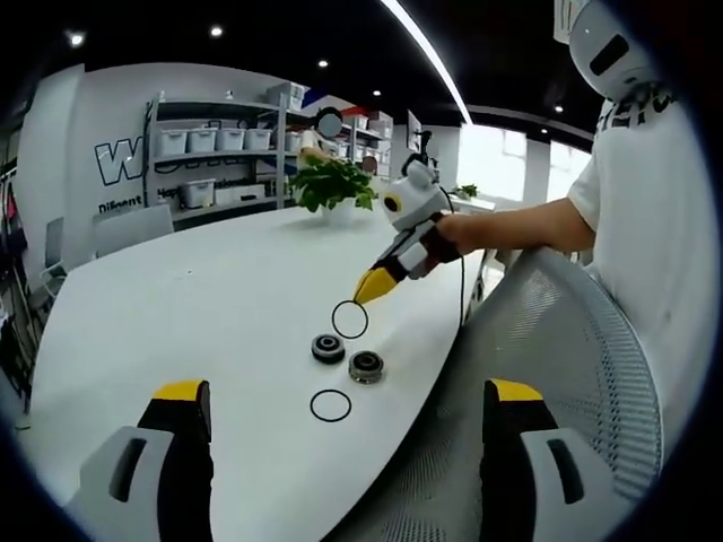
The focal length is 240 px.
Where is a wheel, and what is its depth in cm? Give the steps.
Pixel: (329, 348)
Edge pixels: (312, 346), (344, 351)
Apparent span = sqrt((344 - 312)**2 + (351 - 346)**2) = 32 px
Actual span ~ 4.1 cm
Depth = focal length * actual span / apparent span = 240 * 4.1 / 32 = 30.7 cm
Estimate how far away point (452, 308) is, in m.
0.427
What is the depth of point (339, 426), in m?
0.203
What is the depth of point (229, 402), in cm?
20.9
